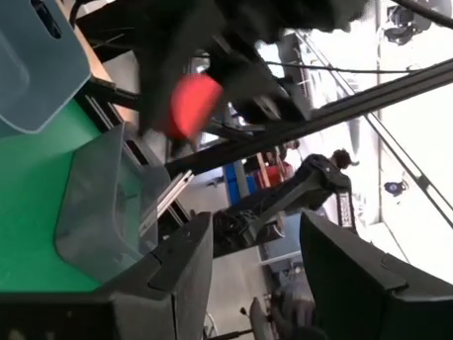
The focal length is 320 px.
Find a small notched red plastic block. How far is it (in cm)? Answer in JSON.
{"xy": [198, 91], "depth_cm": 18.0}
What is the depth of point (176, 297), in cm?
6.1
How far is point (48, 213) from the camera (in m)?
0.349
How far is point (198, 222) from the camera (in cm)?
9.5
